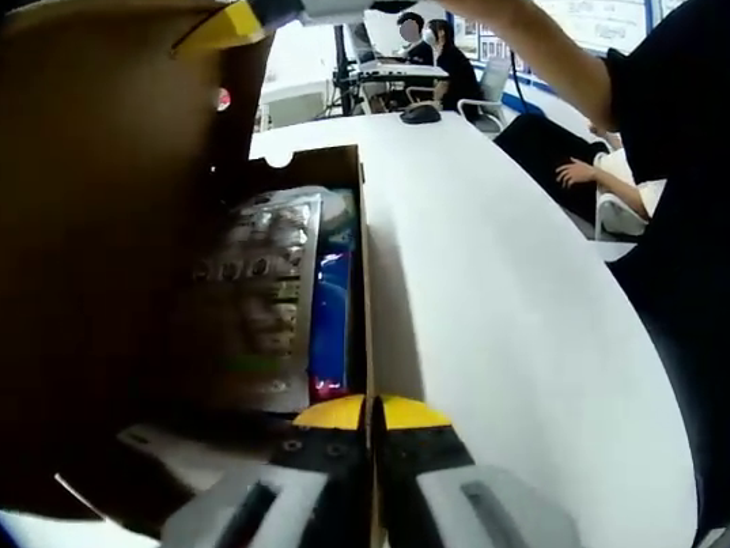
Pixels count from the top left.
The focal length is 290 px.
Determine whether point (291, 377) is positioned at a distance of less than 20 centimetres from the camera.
Yes.

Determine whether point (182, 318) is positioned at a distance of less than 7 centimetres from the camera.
No.

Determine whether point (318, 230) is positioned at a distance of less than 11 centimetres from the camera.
No.

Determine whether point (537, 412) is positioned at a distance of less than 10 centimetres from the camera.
No.

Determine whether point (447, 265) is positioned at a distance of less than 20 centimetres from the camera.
No.

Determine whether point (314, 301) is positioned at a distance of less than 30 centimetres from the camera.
Yes.

